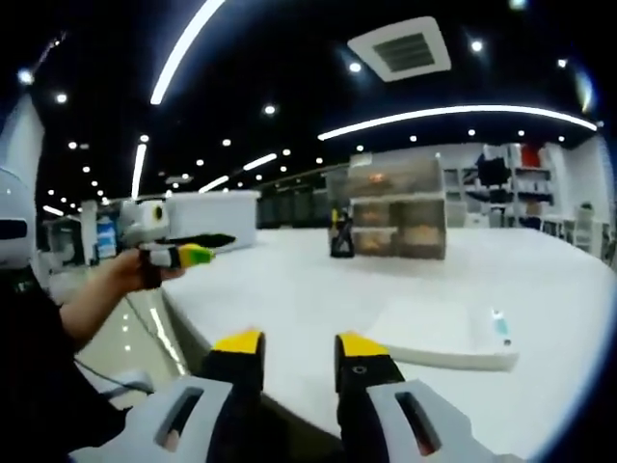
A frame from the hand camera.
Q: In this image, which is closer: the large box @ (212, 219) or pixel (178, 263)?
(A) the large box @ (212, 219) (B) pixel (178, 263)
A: B
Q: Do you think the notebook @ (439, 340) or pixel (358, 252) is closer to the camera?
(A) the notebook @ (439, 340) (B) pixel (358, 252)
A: A
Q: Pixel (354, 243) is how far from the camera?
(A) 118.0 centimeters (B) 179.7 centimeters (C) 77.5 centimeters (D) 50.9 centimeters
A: D
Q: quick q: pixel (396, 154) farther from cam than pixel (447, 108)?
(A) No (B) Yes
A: B
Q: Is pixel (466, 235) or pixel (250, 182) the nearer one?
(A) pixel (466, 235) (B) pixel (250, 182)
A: A
